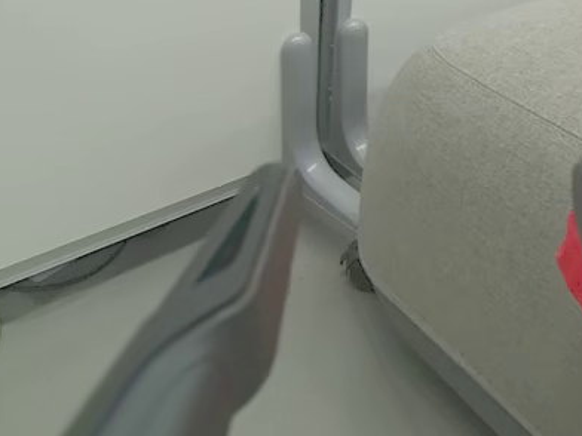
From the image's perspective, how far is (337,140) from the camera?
888mm

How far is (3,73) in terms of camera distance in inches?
25.17

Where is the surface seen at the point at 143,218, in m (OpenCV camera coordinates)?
(-0.146, -0.002, 0.799)

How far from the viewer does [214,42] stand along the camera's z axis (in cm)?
73.2

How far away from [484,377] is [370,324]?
0.777 feet

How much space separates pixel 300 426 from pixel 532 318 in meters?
0.279

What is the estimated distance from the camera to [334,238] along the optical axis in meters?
0.883

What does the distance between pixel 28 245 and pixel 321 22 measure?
0.363 m

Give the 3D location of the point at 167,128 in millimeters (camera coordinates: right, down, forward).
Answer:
(-119, -91, 756)

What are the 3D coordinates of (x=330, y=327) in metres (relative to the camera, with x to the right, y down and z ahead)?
(0.043, 0.111, 0.770)

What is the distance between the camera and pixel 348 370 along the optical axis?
0.725 m

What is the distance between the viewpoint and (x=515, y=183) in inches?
18.02

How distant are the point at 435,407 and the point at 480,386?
14.0cm

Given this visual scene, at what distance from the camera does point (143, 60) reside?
702 millimetres

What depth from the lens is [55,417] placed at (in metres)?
0.701

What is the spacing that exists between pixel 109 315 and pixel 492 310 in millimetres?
431

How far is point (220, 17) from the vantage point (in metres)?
0.721
